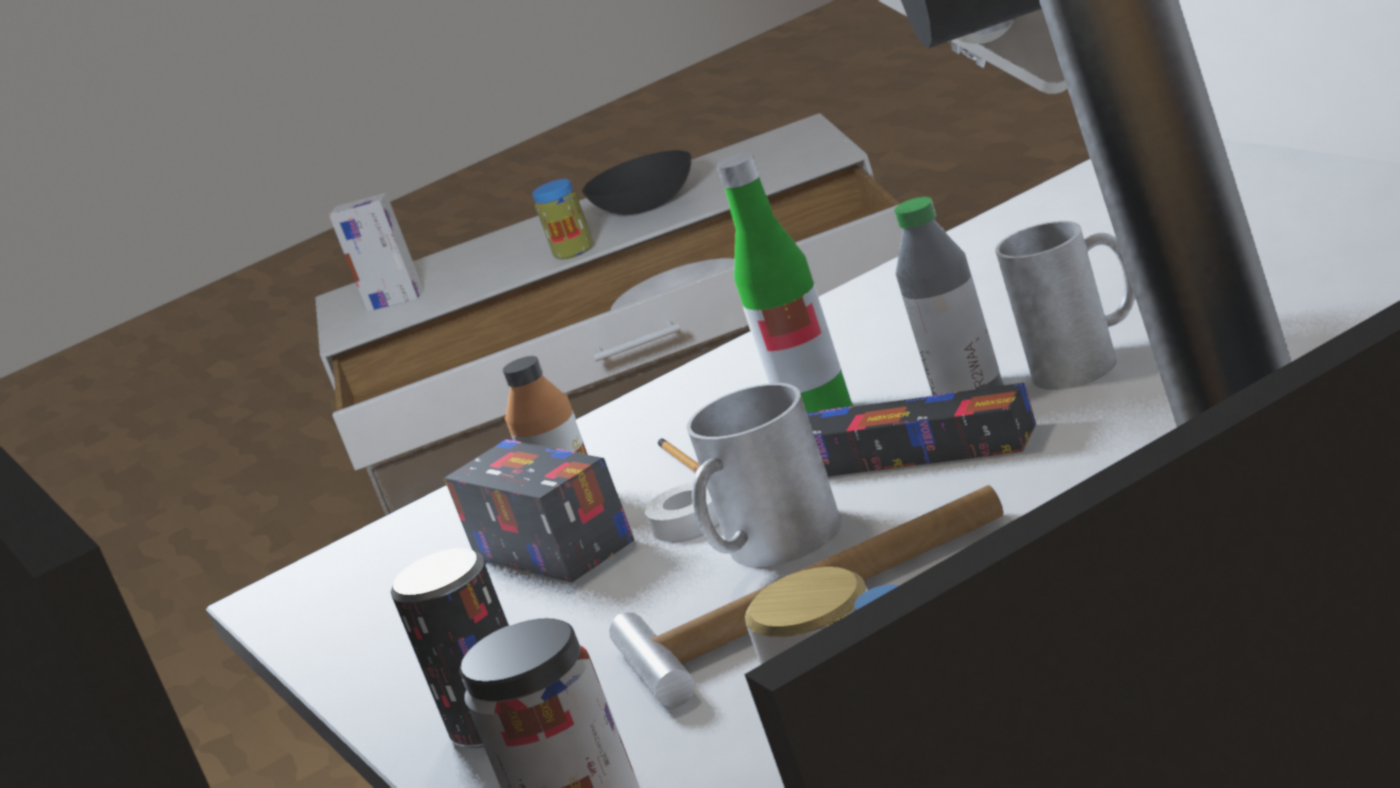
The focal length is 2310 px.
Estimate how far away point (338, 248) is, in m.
5.876
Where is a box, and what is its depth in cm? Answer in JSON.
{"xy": [540, 509], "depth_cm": 173.0}
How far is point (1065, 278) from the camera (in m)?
1.756
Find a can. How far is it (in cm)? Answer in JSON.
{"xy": [448, 627], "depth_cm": 151.6}
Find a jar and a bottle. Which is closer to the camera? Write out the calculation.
Jar: at (543, 710), depth ≈ 133.8 cm
Bottle: at (780, 294), depth ≈ 181.5 cm
Depths: 133.8 < 181.5
Closer: jar
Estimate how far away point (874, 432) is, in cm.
174.6
